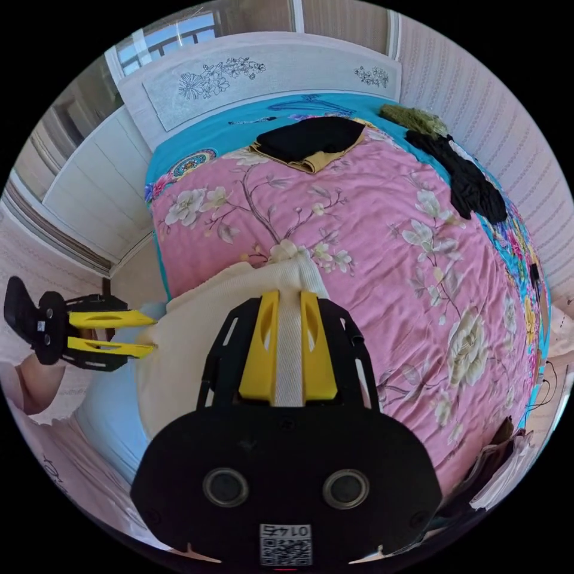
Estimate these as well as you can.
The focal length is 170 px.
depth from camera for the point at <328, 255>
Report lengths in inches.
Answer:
That's 9.0 in.
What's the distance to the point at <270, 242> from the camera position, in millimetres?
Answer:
I'd say 239 mm.
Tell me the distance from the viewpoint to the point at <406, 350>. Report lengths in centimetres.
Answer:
It's roughly 19.2 cm from the lens.
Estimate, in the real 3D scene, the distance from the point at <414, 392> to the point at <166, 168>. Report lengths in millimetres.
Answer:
My estimate is 808 mm.
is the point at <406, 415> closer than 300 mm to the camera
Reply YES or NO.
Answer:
YES
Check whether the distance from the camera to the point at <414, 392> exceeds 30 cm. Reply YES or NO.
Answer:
NO
